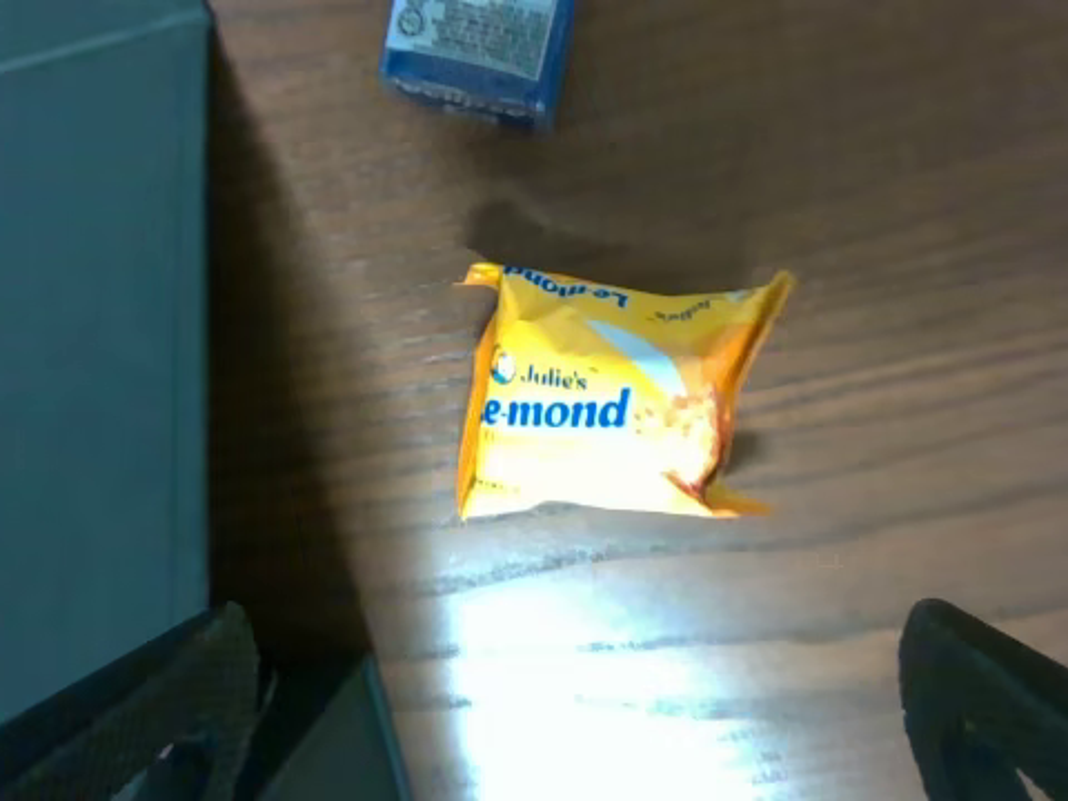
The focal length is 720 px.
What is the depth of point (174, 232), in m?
0.154
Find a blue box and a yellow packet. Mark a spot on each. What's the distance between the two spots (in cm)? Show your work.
Blue box: pixel (472, 54), depth ≈ 15.5 cm
Yellow packet: pixel (610, 366), depth ≈ 15.0 cm
Difference in the image plane ≈ 7.3 cm
Depth difference = 15.5 - 15.0 = 0.5 cm
Distance = √(difference in the image plane² + depth difference²) = √(7.3² + 0.5²) = 7.3 cm
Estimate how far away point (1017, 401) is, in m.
0.179
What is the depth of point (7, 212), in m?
0.163
